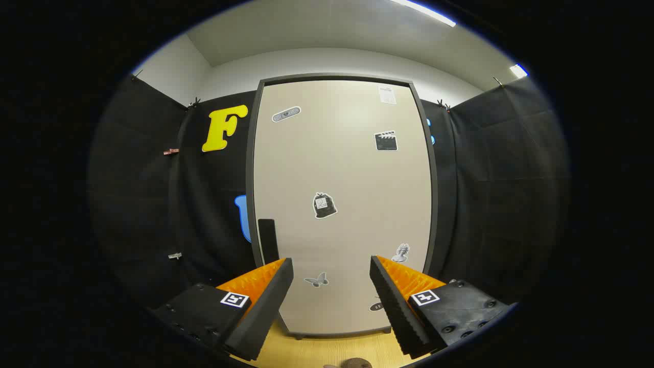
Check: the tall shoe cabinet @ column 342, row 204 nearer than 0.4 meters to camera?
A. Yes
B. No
A
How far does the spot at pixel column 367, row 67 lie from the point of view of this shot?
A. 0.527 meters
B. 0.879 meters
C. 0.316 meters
B
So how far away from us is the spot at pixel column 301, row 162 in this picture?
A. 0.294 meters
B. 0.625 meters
A
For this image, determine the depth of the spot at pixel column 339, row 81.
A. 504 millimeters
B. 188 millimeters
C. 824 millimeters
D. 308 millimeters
D
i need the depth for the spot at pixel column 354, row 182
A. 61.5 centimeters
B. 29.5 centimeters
B
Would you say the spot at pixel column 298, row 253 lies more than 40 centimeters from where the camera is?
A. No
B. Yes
A
